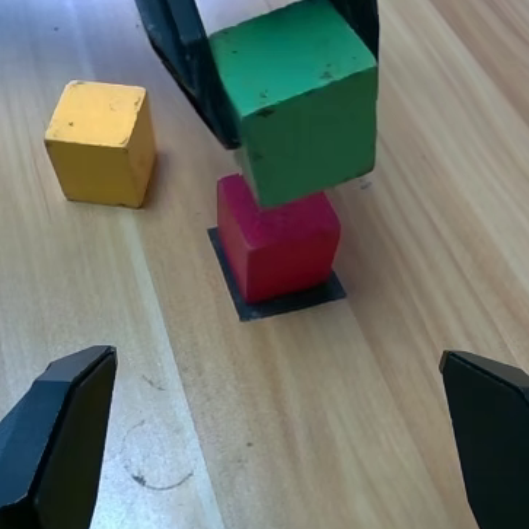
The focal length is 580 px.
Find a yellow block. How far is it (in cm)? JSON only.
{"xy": [101, 136], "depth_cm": 25.0}
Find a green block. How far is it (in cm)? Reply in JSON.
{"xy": [299, 75], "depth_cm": 15.8}
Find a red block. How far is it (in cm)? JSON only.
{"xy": [279, 249], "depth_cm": 22.5}
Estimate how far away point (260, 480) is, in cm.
21.6
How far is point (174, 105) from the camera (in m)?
0.32
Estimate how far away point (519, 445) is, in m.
0.10
